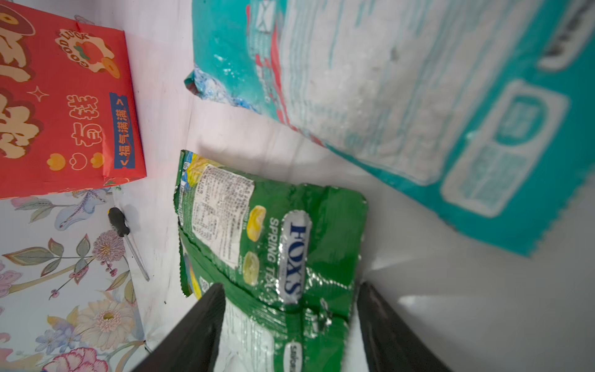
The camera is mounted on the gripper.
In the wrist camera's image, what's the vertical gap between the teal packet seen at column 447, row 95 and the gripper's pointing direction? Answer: 8.1 centimetres up.
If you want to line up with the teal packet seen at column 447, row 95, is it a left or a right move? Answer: Right.
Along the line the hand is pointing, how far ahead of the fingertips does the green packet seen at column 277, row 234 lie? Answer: 1.2 centimetres.
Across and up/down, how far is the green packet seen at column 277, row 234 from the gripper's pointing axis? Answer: 0.4 centimetres to the left, then 2.3 centimetres up.
